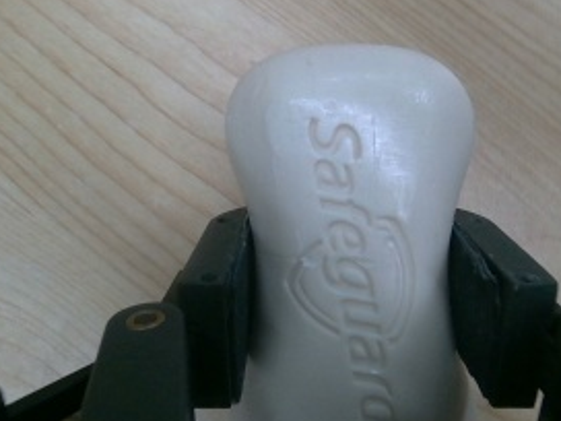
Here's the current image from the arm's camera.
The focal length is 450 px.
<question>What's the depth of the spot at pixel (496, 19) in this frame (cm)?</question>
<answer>Its depth is about 13.0 cm.</answer>
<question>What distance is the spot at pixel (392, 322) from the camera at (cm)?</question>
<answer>Around 6.6 cm.</answer>
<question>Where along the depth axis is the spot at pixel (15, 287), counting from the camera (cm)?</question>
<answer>Somewhere near 13.2 cm.</answer>
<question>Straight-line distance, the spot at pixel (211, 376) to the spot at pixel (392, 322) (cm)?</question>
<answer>I'd say 2.9 cm.</answer>
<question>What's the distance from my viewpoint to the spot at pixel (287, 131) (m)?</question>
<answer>0.067 m.</answer>
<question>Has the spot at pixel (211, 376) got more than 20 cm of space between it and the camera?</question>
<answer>no</answer>
